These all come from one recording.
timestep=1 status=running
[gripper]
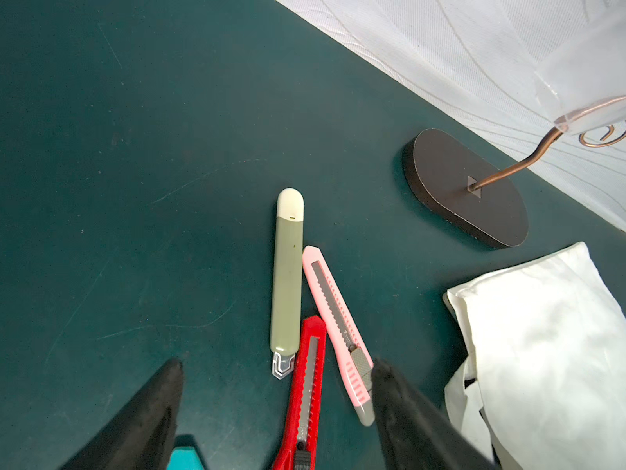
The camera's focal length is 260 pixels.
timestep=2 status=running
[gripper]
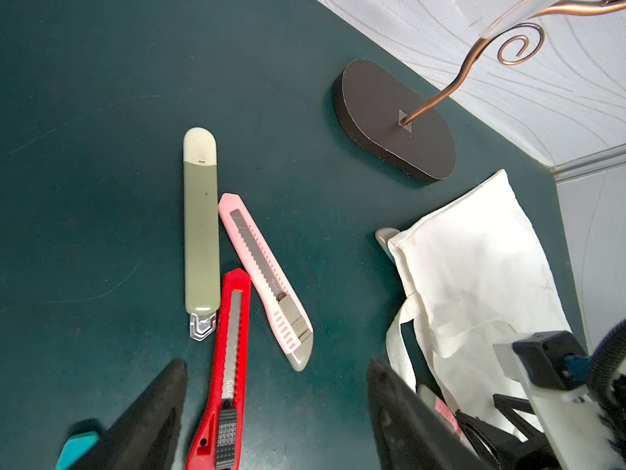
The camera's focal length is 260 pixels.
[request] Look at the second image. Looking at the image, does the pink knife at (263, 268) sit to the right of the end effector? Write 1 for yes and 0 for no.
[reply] 0
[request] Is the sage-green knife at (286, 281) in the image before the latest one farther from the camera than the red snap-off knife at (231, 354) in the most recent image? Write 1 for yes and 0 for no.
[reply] 1
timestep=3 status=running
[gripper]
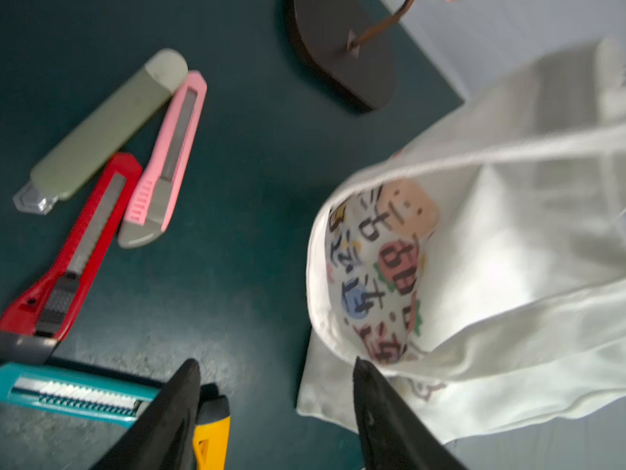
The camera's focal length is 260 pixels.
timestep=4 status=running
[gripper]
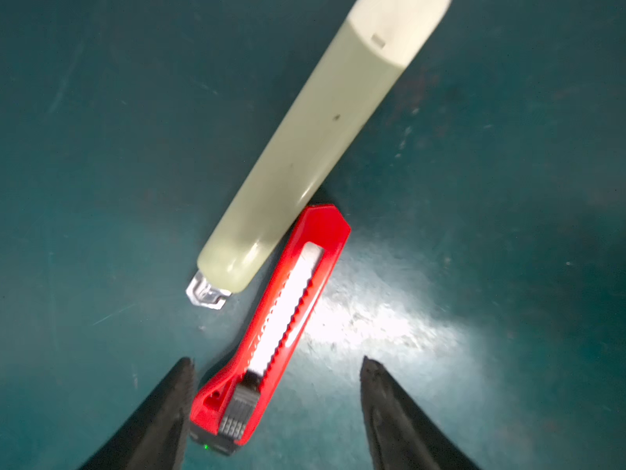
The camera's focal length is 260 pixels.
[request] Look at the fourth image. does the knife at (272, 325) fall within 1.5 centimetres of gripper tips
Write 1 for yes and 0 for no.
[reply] 0
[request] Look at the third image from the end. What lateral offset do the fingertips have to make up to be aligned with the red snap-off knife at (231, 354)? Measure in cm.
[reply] 3.7 centimetres to the left.
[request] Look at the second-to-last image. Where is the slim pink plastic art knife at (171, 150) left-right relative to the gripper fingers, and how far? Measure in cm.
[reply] 9.2 centimetres to the left.
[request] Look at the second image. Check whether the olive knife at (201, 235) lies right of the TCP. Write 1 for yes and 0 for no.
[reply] 0
